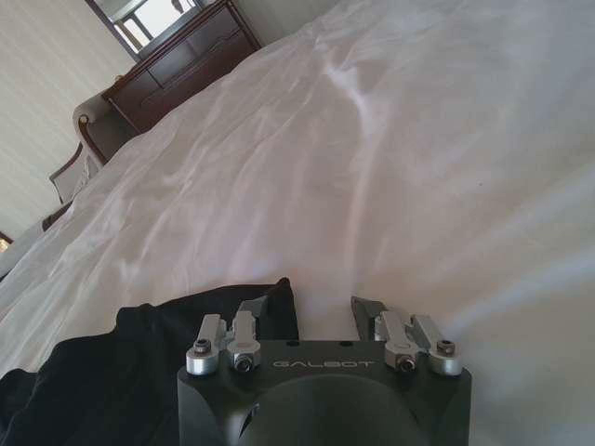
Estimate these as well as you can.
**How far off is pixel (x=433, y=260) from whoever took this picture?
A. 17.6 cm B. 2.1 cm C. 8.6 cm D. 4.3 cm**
A

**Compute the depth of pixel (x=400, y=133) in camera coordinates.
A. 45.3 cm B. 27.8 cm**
B

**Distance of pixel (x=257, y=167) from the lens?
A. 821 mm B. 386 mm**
B

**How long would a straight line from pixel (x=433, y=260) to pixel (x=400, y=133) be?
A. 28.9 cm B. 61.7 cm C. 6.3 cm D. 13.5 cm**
D

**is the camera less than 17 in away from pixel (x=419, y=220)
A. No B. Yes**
B

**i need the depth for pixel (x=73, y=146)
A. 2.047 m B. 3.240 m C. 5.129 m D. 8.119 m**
B

